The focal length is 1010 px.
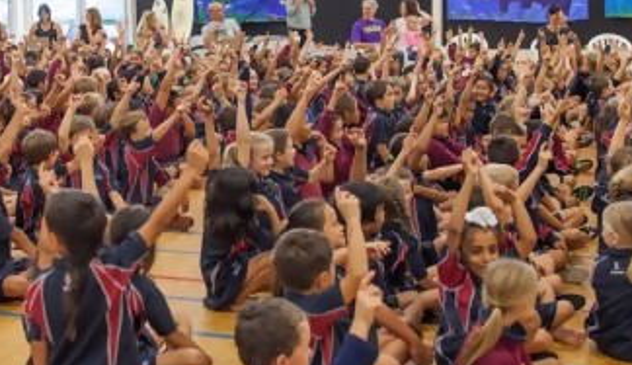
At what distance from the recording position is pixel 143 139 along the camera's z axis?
23.4 ft

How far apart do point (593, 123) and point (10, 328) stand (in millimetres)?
6412

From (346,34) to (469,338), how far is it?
14.7 m

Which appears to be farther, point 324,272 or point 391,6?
point 391,6

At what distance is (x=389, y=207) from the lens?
479 centimetres

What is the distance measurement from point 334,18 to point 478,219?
14.1 meters

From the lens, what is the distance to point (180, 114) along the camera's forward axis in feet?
22.8

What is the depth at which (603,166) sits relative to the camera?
6.82 meters

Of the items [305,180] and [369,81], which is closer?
[305,180]

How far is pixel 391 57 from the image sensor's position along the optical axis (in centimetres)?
963

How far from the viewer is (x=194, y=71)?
994cm

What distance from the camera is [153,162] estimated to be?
7370mm

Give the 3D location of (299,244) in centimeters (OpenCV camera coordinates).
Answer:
(-6, 20, 326)

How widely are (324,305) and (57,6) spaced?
17.9 meters

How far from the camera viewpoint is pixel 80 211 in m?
3.03

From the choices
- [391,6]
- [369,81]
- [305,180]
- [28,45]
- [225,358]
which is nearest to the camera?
[225,358]

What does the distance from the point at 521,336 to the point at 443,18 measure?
14.0 meters

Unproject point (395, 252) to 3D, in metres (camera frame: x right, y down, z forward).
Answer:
(0.38, 0.34, 4.96)

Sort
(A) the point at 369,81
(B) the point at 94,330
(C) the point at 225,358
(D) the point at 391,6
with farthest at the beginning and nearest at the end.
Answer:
(D) the point at 391,6 → (A) the point at 369,81 → (C) the point at 225,358 → (B) the point at 94,330

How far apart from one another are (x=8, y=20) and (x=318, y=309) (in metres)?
17.8

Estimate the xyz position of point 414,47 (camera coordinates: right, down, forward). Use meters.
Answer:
(1.23, -1.69, 12.85)

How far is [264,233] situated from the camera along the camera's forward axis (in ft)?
17.0

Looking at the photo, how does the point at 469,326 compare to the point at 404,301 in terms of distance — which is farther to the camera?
the point at 404,301
